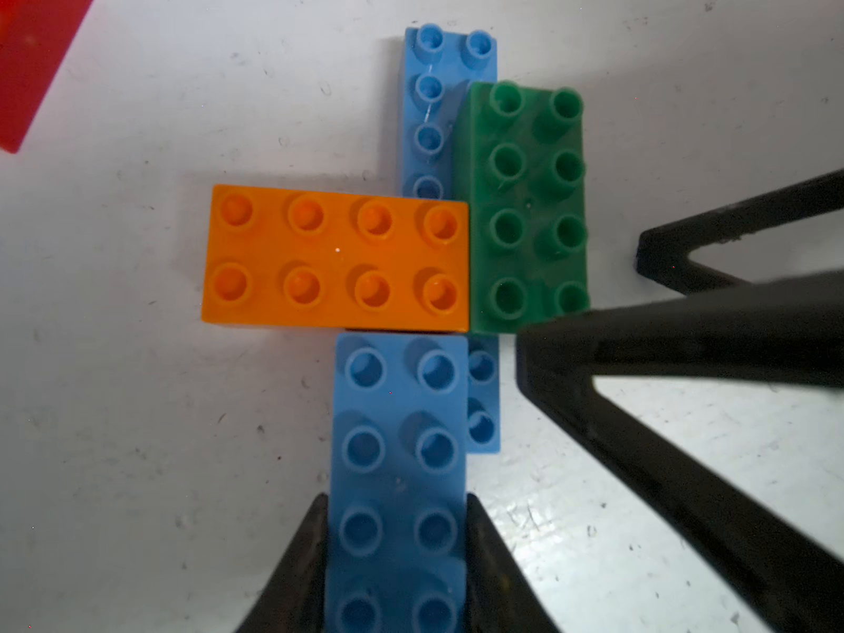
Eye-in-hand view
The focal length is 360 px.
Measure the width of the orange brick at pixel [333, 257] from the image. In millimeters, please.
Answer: Looks like 32 mm.
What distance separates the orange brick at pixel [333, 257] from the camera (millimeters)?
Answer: That's 88 mm.
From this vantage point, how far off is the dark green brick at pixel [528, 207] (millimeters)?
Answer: The dark green brick at pixel [528, 207] sits about 92 mm away.
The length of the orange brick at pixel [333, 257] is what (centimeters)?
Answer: My estimate is 6.5 cm.
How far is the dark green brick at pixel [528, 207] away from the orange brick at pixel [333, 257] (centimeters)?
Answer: Close to 5.2 cm.
